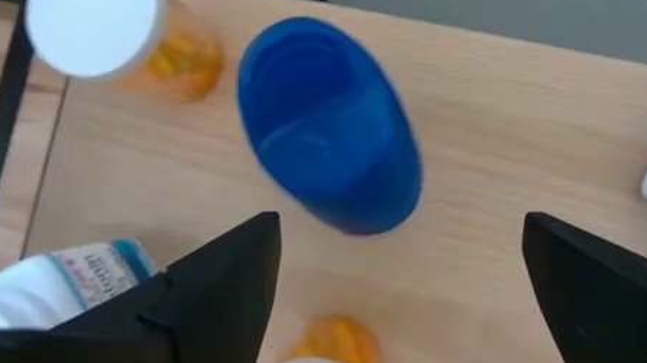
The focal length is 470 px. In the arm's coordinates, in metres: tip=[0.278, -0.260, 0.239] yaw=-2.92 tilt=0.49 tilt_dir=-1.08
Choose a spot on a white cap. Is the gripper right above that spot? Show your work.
White cap: at (91, 9)
Going straight down, the gripper lands at: (418, 216)
Error right in the picture ≈ -0.105 m
Error up in the picture ≈ 0.070 m
Picture right, in the arm's axes = (cos(yaw), sin(yaw)) = (cos(-2.92), sin(-2.92)) = (-0.976, -0.220)
Picture up, in the arm's axes = (-sin(yaw), cos(yaw)) = (0.220, -0.976)
Move = error right × picture right + error up × picture up = -0.105 × (-0.976, -0.220) + 0.070 × (0.220, -0.976) = (0.118, -0.045) m
Target = tip + move = (0.278, -0.260) + (0.118, -0.045) = (0.396, -0.305) m
Length of the move = √(0.118² + (-0.045)²) = 0.126 m
Lined up (within 0.02 m)? 0.126 ≥ 0.02, so no
